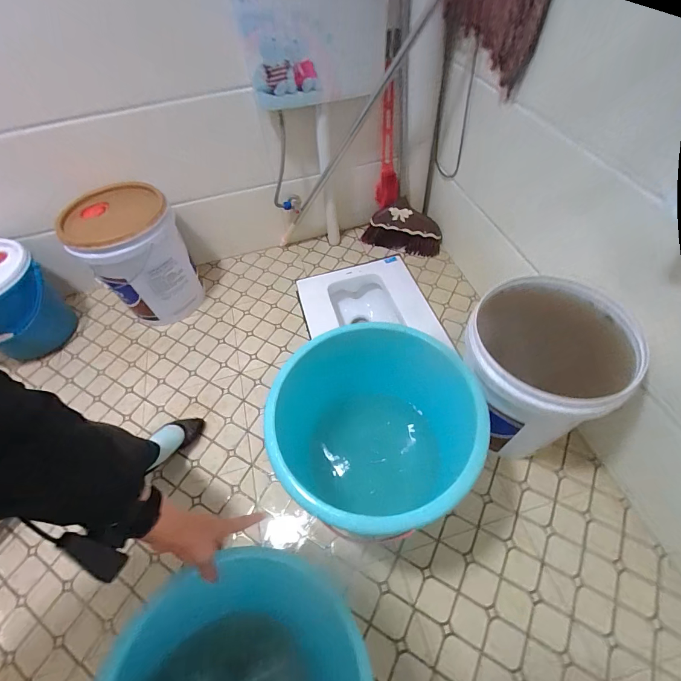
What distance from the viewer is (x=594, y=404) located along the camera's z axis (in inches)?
22.85

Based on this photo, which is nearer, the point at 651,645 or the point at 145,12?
the point at 145,12

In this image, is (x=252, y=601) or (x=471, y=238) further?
(x=471, y=238)

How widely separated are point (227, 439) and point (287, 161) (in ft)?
3.176

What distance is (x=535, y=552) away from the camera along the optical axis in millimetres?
779

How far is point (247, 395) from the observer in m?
1.081

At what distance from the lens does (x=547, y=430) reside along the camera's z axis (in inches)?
30.89

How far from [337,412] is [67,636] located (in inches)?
30.32

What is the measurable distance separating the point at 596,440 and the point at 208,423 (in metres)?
1.072

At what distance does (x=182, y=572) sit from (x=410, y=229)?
1.278m

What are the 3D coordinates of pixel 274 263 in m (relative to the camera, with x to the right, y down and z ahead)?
(-0.277, -0.322, 1.444)

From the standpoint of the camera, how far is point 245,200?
1.459 m

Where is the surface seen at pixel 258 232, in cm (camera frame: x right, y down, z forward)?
(-38.7, -50.9, 161.8)

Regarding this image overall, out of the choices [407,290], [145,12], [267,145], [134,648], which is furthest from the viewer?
[407,290]

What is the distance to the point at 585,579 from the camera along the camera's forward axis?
0.741 metres

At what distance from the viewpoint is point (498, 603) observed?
0.729 m

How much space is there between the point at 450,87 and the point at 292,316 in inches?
37.54

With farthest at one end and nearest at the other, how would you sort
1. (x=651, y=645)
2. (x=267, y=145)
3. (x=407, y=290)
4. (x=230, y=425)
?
(x=407, y=290) → (x=267, y=145) → (x=230, y=425) → (x=651, y=645)

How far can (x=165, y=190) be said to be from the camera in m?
1.193

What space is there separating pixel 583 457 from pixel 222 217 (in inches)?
61.97

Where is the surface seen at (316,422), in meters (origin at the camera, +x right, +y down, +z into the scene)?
(-0.055, 0.190, 0.801)

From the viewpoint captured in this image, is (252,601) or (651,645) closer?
(252,601)

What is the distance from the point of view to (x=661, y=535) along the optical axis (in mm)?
761
